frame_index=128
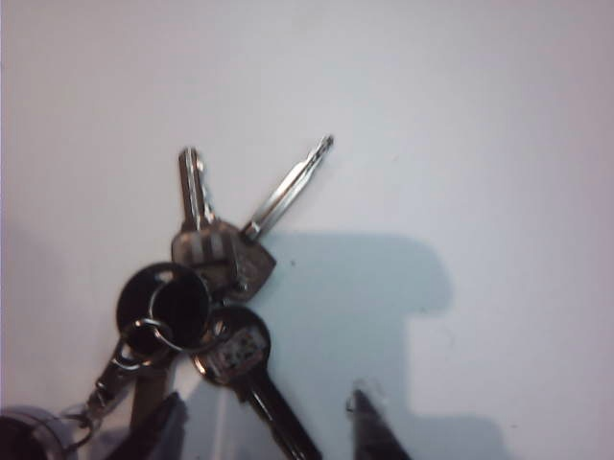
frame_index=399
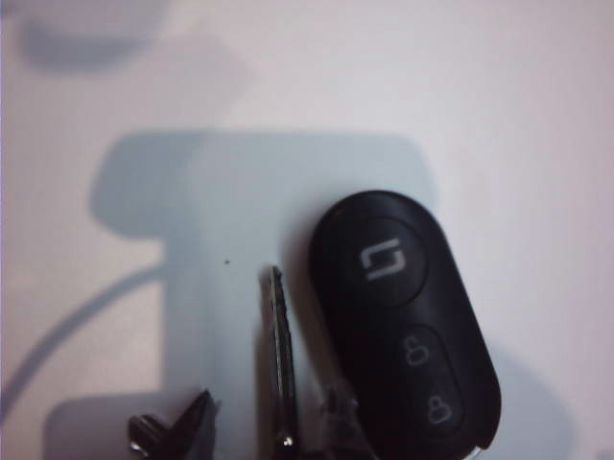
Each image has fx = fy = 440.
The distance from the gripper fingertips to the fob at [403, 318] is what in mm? About 34 millimeters
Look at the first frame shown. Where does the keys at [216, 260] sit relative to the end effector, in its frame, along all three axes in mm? Left: 20 millimeters, up: 6 millimeters, forward: 43 millimeters
